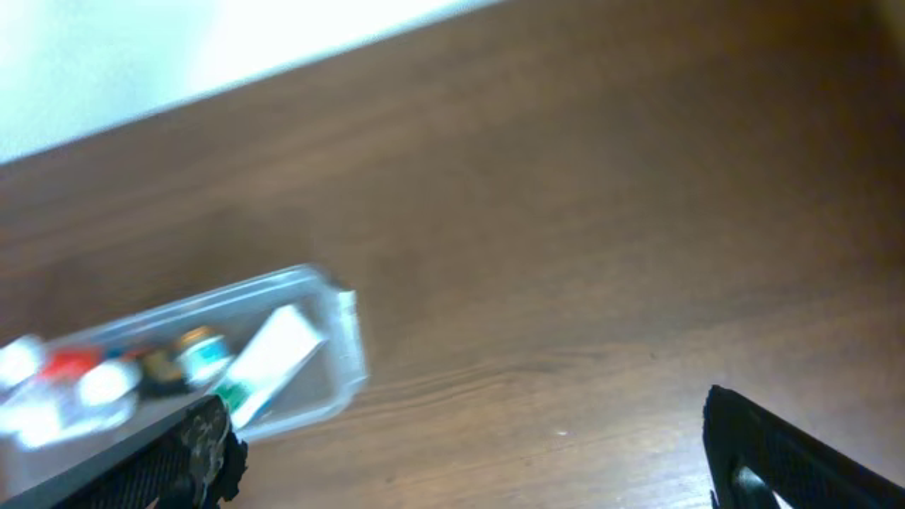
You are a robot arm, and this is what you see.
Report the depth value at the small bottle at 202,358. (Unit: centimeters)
roughly 46.7 cm
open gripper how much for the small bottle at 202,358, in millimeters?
roughly 48 mm
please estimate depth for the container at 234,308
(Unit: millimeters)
roughly 476 mm
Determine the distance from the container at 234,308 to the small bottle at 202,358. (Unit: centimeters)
roughly 5.8 cm
